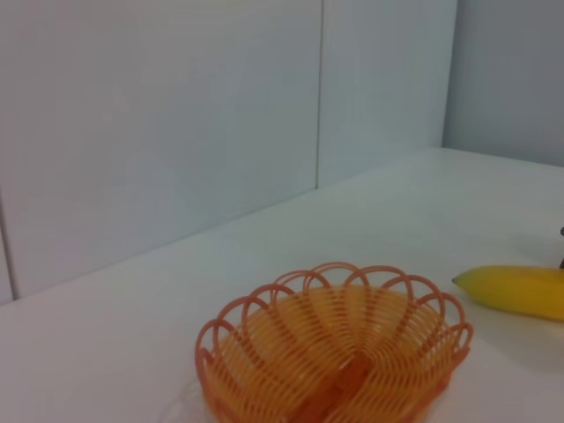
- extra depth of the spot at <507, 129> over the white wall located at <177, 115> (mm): 395
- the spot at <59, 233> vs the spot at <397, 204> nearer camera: spot at <59, 233>
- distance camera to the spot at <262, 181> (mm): 615
